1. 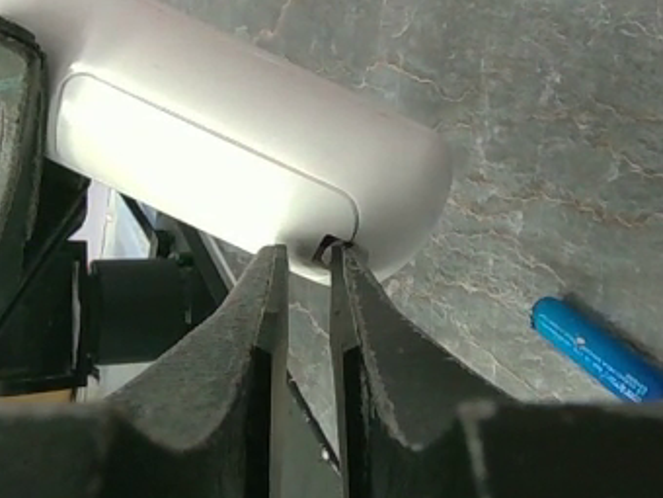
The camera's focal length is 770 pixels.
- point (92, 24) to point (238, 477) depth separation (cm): 6.0
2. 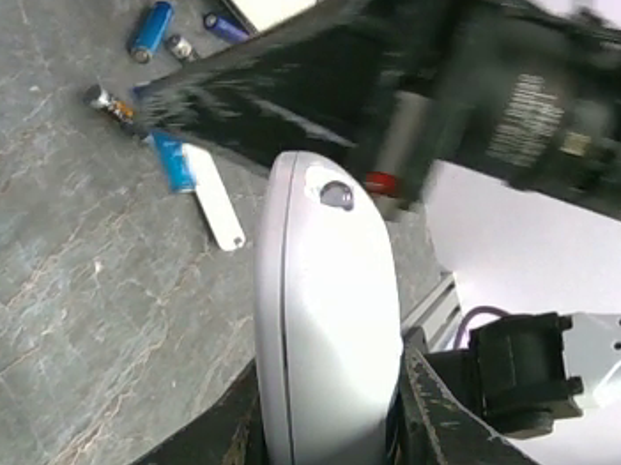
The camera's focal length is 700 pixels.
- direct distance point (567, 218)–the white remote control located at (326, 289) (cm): 75.5
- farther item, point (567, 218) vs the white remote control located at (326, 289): point (567, 218)
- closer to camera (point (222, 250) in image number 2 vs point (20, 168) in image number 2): point (20, 168) in image number 2
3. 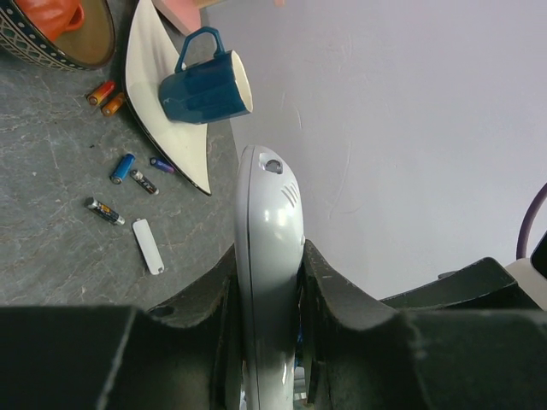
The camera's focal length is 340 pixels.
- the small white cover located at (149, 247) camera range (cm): 36.2
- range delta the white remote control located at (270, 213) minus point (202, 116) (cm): -37.1
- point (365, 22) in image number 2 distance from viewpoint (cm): 21.4
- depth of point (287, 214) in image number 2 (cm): 9.6
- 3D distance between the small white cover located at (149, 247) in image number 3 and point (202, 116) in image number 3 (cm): 19.7
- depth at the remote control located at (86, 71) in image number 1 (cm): 13.1
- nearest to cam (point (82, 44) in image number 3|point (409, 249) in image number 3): point (82, 44) in image number 3
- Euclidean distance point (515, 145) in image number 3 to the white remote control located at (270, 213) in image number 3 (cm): 85.7
